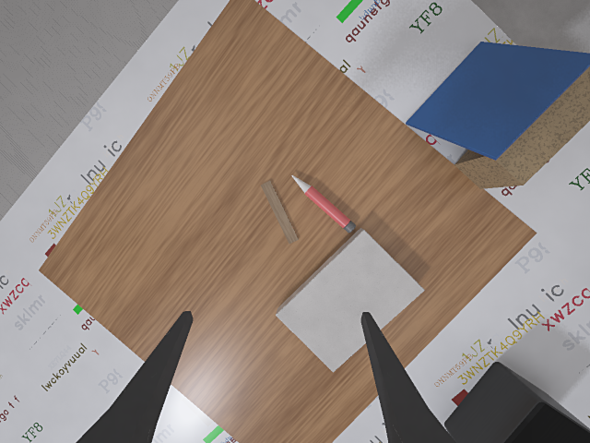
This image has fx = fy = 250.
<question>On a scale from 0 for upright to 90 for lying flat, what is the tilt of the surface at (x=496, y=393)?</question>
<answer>0 degrees</answer>
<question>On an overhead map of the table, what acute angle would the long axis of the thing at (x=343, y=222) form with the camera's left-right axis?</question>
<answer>41 degrees</answer>
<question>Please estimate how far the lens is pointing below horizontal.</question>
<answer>84 degrees</answer>
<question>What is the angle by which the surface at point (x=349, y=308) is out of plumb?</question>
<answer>90 degrees</answer>
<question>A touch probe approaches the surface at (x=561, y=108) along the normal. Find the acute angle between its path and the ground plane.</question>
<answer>90 degrees</answer>
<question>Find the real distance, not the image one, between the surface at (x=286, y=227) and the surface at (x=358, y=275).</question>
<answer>100 mm</answer>
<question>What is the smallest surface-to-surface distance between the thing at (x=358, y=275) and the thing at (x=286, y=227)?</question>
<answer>42 mm</answer>
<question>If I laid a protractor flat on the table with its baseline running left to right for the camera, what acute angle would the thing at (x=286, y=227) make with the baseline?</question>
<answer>64 degrees</answer>
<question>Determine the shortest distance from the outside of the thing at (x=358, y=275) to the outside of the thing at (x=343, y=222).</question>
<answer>6 mm</answer>
